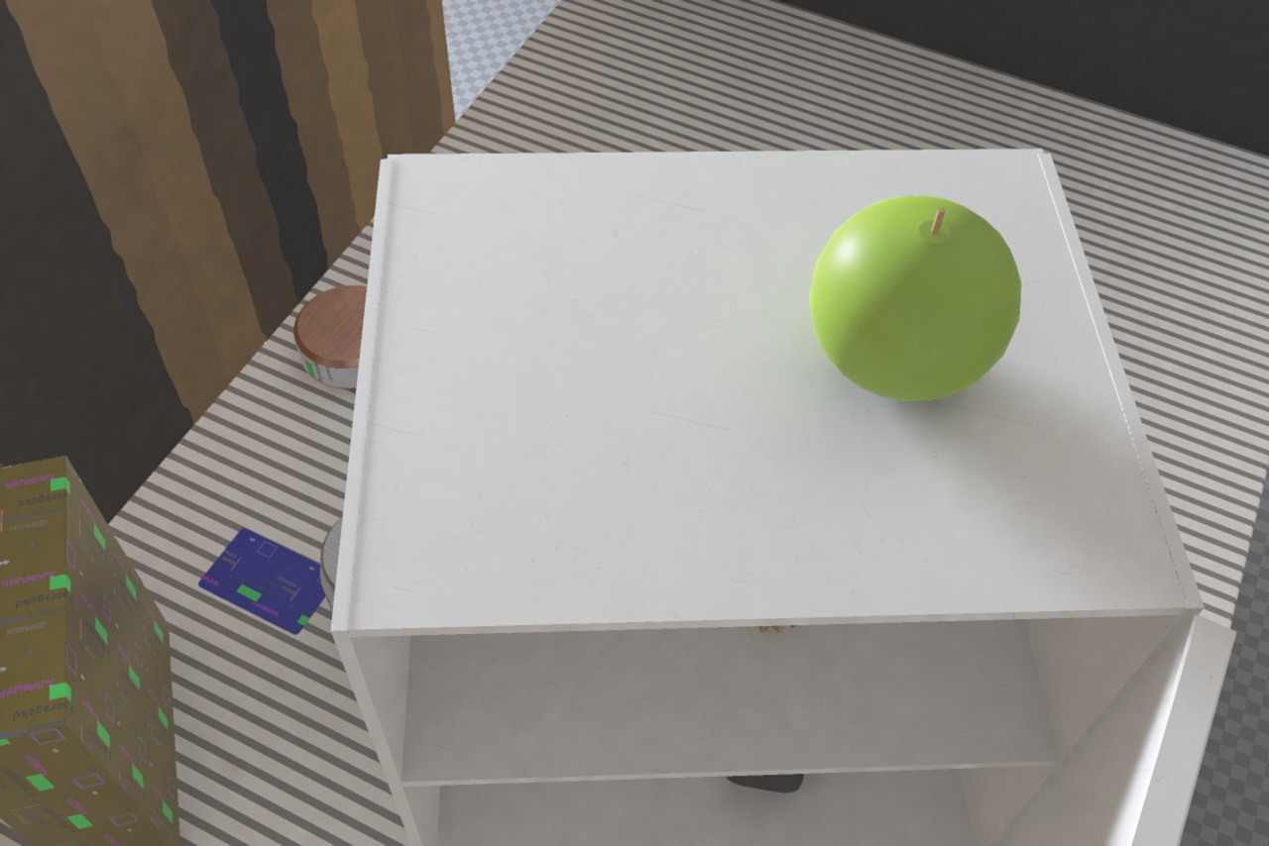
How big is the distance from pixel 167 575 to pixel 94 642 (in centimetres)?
21.5

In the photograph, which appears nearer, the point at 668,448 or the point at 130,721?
the point at 668,448

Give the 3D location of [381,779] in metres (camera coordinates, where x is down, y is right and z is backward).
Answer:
(0.231, -0.164, -0.819)

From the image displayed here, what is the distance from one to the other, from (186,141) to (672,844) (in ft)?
2.843

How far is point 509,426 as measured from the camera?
458mm

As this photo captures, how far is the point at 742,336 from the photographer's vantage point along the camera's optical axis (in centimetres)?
48.6

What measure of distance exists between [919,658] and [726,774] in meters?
0.103

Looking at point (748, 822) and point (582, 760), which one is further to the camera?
point (748, 822)

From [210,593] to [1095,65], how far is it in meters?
0.922

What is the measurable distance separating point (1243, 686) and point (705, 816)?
1387 millimetres

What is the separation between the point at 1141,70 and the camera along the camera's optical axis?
118.3 cm

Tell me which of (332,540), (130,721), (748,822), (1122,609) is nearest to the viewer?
(1122,609)

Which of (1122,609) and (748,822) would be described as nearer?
(1122,609)

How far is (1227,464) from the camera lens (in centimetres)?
98.2

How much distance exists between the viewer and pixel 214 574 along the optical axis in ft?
2.956

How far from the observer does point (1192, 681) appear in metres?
0.407

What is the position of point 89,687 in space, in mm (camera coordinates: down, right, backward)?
(139, -287, -664)

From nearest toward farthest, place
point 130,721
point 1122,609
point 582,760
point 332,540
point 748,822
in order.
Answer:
point 1122,609 → point 582,760 → point 748,822 → point 130,721 → point 332,540

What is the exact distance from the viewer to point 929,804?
2.196ft

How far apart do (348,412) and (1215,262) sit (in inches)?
29.74

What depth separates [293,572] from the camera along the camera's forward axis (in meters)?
0.904

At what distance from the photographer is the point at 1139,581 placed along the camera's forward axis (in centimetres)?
42.8

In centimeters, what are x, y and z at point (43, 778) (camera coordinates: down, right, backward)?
(18.4, -30.6, -65.3)
